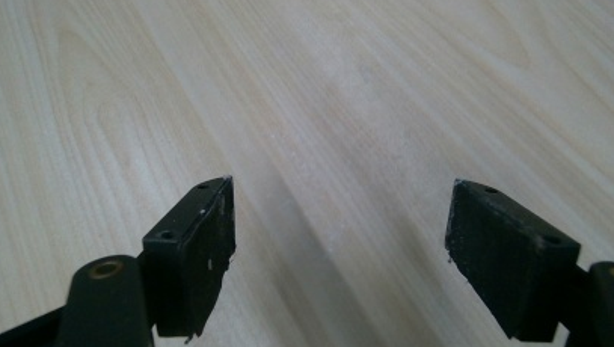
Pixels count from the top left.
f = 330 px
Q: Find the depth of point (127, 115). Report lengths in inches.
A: ~5.9 inches
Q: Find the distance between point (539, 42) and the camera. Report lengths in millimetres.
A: ~143 millimetres
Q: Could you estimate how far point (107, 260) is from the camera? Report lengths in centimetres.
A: ~6.6 centimetres
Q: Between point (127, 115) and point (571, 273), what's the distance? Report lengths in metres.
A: ~0.165 metres
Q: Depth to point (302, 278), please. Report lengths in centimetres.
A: ~12.3 centimetres
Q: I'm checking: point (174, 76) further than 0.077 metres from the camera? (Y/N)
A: Y
